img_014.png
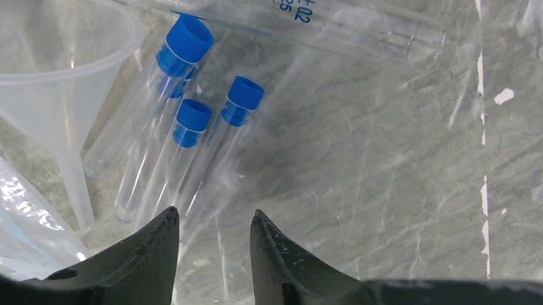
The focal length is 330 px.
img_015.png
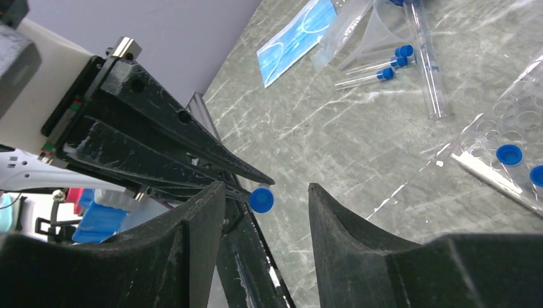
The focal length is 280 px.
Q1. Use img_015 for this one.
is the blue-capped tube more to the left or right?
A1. Right.

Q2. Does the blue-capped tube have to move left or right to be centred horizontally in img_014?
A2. Right.

